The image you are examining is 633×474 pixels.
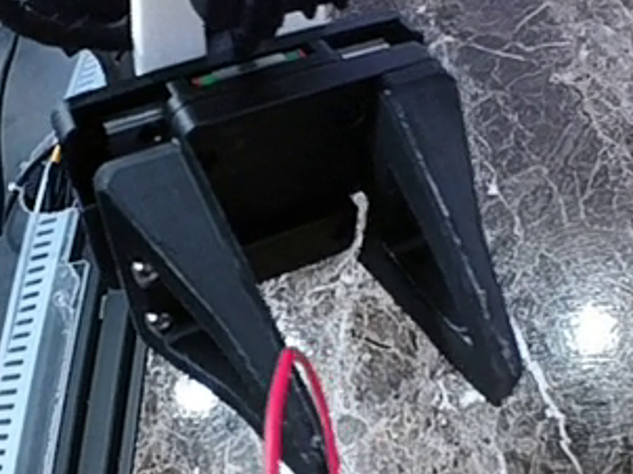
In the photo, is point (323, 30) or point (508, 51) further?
point (508, 51)

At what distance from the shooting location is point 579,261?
0.366 m

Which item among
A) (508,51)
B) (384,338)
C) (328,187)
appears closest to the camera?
(328,187)

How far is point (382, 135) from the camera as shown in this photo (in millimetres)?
182

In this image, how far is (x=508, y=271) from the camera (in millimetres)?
379

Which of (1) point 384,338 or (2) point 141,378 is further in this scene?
(2) point 141,378

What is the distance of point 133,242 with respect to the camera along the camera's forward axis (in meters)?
0.158

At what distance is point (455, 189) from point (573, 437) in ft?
0.665

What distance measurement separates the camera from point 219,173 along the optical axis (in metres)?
0.177

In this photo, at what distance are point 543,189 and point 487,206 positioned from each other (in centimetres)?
3.4

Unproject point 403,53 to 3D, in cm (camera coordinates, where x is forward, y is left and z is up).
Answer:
(18.5, -2.3, 4.8)

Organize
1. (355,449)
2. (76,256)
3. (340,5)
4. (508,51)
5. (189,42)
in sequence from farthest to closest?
(76,256) → (508,51) → (355,449) → (189,42) → (340,5)

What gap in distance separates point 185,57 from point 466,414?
0.238 meters

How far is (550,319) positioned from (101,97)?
0.869 feet

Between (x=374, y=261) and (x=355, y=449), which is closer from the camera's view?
(x=374, y=261)

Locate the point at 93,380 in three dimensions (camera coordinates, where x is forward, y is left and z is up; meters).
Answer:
(0.430, 0.139, -0.091)

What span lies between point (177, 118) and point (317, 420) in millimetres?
77

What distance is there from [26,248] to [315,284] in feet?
0.799

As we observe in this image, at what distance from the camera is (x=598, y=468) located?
306 millimetres

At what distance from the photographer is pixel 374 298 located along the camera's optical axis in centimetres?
39.5

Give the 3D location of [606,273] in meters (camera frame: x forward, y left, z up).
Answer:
(0.356, -0.152, -0.019)

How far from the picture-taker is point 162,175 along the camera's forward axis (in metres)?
0.154

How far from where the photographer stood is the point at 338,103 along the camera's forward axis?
0.585 feet
